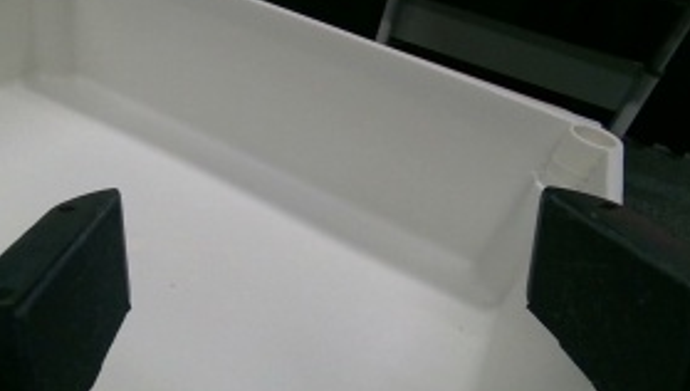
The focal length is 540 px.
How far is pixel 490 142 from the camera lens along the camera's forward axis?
0.232 meters

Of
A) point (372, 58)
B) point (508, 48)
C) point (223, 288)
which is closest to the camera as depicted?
point (223, 288)

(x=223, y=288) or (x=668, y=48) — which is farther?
(x=668, y=48)

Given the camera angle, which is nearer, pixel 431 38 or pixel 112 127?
pixel 112 127

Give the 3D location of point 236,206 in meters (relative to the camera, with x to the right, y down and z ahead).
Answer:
(-0.052, 0.005, 0.254)

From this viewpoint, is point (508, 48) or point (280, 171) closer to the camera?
point (280, 171)

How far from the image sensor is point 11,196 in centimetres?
21.8

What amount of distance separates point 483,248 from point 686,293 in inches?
7.22

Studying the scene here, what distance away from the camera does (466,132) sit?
23.4 centimetres

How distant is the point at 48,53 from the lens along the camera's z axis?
28.9 cm

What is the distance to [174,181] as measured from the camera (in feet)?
0.843

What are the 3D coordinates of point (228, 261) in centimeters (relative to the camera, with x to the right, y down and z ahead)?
(-5.0, 2.8, 22.5)

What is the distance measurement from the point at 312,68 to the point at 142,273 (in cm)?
11.9

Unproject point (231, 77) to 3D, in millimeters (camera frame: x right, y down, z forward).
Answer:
(-58, -60, 266)

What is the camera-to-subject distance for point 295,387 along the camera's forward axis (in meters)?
0.185

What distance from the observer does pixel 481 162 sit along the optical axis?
23.7 centimetres

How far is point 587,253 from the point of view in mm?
88

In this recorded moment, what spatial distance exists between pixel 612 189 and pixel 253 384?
133 millimetres

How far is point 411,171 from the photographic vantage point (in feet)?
0.822

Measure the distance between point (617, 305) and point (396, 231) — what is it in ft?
0.602

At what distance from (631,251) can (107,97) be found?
28.7 cm

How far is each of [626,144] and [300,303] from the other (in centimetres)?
249.6

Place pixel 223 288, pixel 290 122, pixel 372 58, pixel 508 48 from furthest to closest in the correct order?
pixel 508 48 → pixel 290 122 → pixel 372 58 → pixel 223 288
